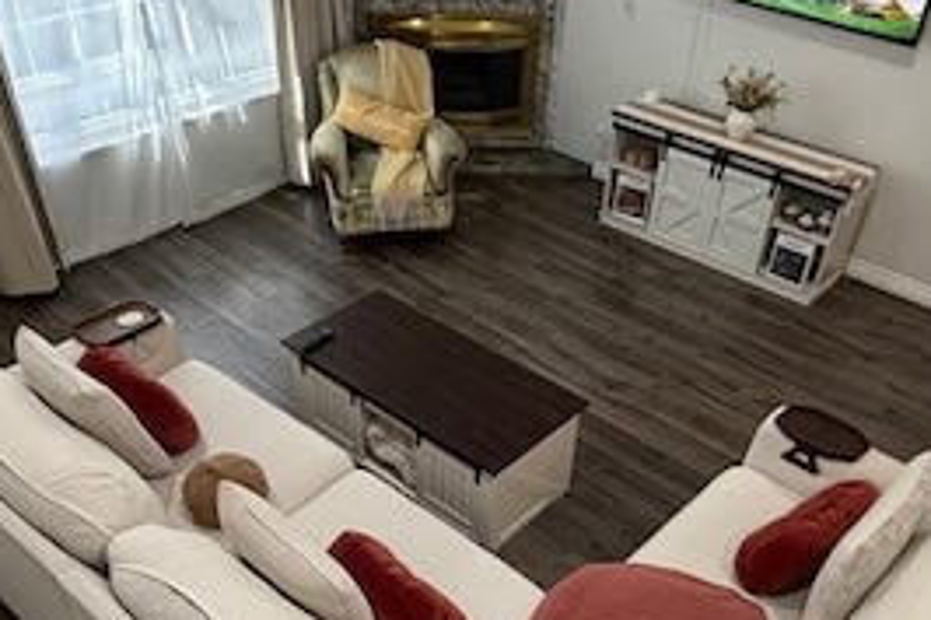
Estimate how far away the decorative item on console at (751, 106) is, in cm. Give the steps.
Opposite edges: (748, 66), (748, 138)
Actual span ≈ 33.8 cm
Apparent span = 138 - 66 = 72 px
Focal length ≈ 930 px
Depth = focal length × actual span / apparent span = 930 × 33.8 / 72 = 436.6 cm
